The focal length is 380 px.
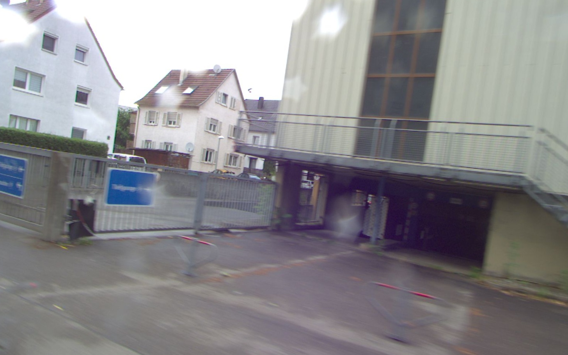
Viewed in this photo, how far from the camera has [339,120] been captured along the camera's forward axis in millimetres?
11784

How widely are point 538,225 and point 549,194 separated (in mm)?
1250

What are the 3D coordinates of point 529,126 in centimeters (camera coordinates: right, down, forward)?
(534, -106, 856)

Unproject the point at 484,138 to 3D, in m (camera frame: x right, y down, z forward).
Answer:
(5.00, -0.92, 9.82)

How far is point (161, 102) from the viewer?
37.6 meters

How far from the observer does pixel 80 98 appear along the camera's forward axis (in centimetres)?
3013

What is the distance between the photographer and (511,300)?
7362mm

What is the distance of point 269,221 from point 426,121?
18.6ft

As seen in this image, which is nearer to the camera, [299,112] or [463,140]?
[463,140]

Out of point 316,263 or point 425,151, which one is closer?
point 316,263

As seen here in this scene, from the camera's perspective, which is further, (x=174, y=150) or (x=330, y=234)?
(x=174, y=150)

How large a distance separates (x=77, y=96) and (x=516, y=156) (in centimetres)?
3037

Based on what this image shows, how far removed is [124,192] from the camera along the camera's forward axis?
25.1 feet

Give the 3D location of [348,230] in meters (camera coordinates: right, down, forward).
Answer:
(3.10, 2.45, 18.54)

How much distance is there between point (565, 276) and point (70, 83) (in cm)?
2887

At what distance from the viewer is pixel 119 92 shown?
29898 mm

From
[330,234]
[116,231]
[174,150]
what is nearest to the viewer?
[116,231]

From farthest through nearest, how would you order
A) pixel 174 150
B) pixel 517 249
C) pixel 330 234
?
pixel 174 150
pixel 330 234
pixel 517 249

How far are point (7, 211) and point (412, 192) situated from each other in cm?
1445

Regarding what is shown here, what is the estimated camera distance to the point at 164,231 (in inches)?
339

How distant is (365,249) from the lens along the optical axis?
37.7 feet

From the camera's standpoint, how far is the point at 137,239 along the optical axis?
776 cm

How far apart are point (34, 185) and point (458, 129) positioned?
9699 millimetres
